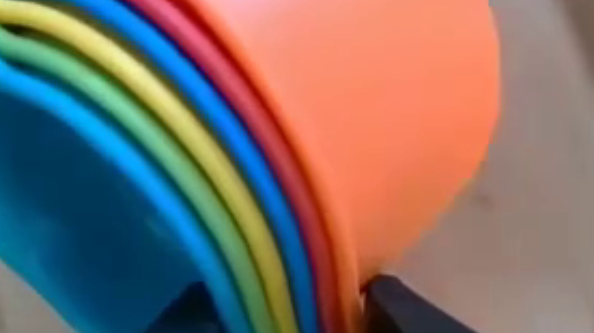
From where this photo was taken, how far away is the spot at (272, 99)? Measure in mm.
roughly 87 millimeters

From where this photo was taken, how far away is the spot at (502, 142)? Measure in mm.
roughly 168 millimeters

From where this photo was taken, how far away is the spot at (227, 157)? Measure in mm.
roughly 87 millimeters

